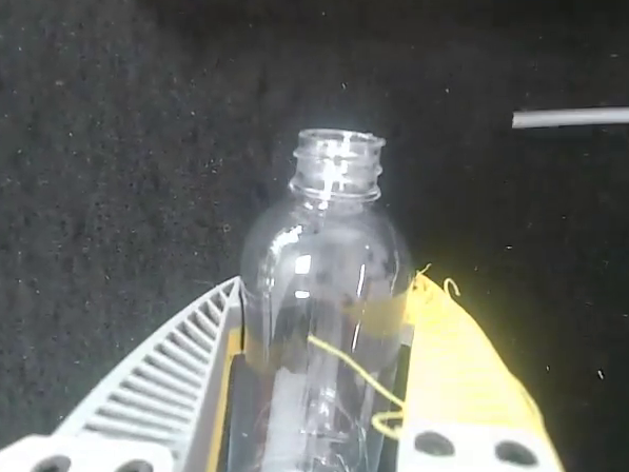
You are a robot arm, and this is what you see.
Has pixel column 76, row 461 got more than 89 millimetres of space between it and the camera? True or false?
False.

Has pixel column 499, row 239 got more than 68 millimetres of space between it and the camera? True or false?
True.

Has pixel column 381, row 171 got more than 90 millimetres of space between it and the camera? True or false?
True.

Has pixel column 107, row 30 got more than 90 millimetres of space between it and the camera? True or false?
True.

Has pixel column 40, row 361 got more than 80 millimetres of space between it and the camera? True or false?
True.

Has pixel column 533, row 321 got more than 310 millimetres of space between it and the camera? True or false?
False.

